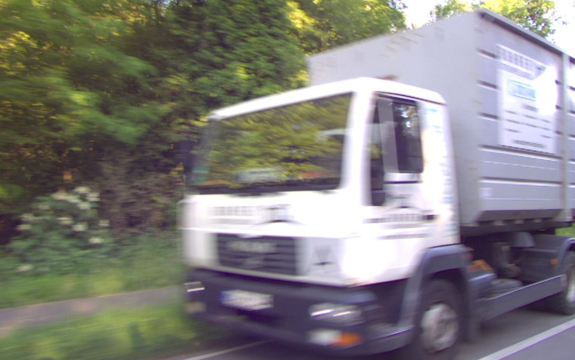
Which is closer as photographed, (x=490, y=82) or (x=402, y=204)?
(x=402, y=204)

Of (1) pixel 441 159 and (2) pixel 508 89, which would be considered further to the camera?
(2) pixel 508 89

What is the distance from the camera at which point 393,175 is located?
14.0 ft

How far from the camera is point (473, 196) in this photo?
17.3 ft

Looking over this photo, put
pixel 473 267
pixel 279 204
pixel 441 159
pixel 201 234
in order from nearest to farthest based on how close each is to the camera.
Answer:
pixel 279 204 → pixel 441 159 → pixel 201 234 → pixel 473 267

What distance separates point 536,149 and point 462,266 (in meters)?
1.50

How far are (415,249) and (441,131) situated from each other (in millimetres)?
1615

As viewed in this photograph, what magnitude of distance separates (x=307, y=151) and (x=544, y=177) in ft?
9.15

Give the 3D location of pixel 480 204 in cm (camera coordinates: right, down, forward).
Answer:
(185, 23, 524)

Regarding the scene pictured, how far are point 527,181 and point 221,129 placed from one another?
3371mm

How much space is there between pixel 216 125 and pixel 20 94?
6624mm

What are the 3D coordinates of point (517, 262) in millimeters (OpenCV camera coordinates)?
(2754, 949, 6580)

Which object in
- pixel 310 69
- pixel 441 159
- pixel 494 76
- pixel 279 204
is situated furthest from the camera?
pixel 310 69

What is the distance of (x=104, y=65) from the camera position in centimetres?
1190

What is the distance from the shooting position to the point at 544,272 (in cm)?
662

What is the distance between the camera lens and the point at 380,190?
13.3 ft

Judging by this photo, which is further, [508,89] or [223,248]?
[508,89]

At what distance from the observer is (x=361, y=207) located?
397 cm

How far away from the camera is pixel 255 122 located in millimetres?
5895

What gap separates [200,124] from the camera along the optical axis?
5610 millimetres

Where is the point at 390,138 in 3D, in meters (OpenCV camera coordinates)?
(0.79, -0.31, 4.17)

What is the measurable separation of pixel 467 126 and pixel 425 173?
112 centimetres

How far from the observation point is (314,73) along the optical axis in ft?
22.2
